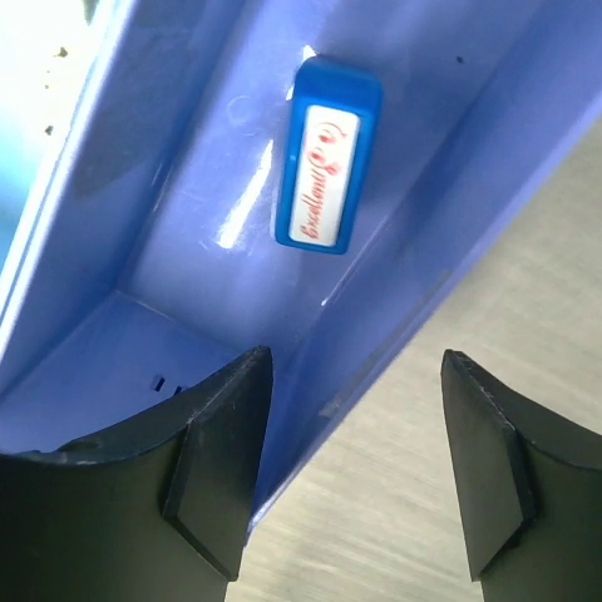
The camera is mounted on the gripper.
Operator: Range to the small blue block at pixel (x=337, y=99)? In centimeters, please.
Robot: The camera is 12.5 cm from the small blue block at pixel (x=337, y=99).
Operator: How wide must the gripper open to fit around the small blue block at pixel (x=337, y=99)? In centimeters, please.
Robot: It measures about 2.2 cm.
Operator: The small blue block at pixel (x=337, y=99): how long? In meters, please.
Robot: I'd guess 0.052 m.
